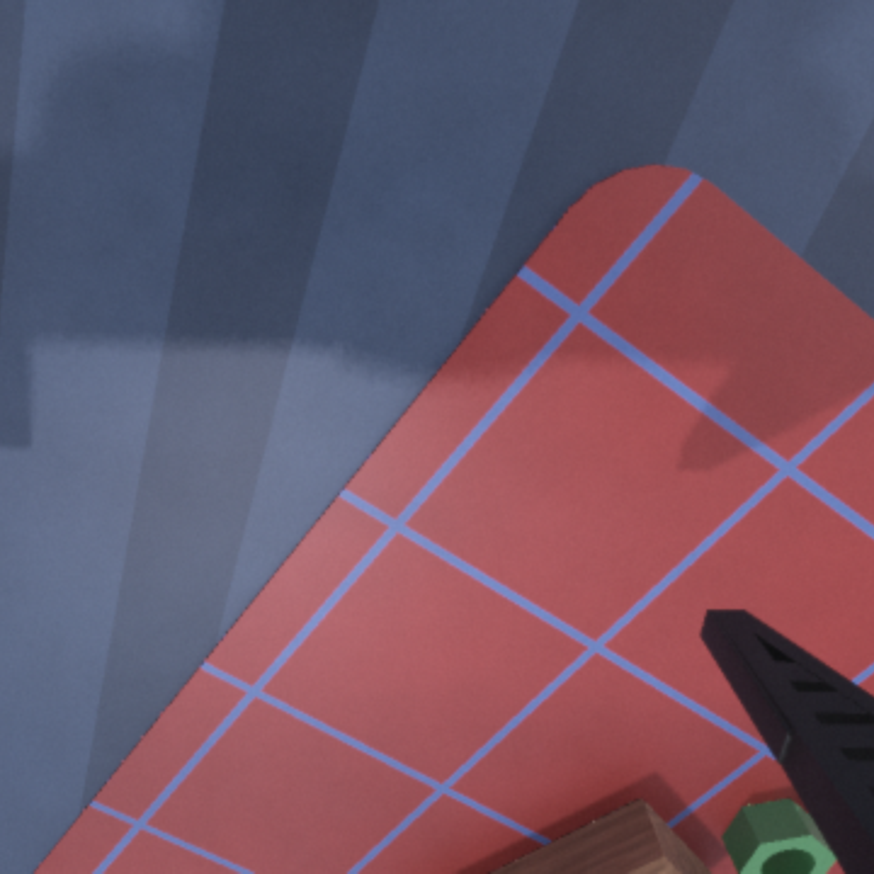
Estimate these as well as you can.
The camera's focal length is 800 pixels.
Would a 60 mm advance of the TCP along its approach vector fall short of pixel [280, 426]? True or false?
false
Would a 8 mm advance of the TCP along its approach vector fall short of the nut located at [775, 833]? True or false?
true
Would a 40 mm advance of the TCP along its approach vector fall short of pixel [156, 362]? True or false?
false
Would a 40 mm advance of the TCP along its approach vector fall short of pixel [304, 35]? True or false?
false
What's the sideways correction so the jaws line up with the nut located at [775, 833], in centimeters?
8.4 cm to the right, roughly.
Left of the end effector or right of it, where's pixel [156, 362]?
I'm going with left.
